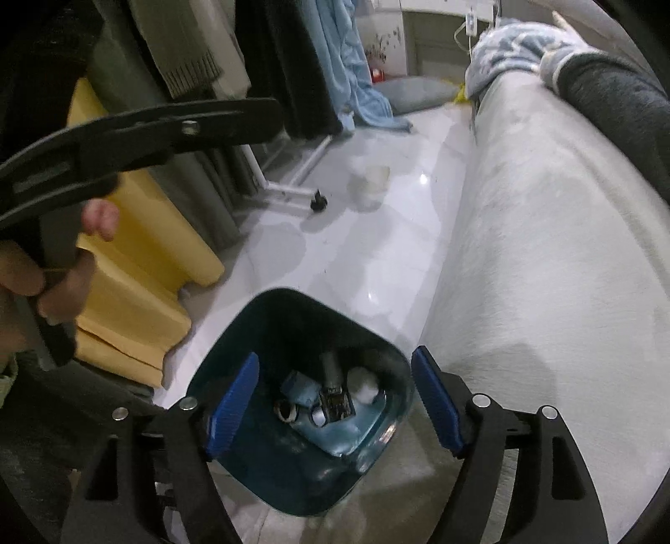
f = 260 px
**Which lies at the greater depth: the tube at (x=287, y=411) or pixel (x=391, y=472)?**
the tube at (x=287, y=411)

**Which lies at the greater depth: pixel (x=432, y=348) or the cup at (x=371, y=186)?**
the cup at (x=371, y=186)

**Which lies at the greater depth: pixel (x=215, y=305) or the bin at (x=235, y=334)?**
pixel (x=215, y=305)

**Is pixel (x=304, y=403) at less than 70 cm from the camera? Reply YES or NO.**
YES

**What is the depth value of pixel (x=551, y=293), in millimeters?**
103 mm

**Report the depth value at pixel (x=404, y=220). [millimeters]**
674 mm

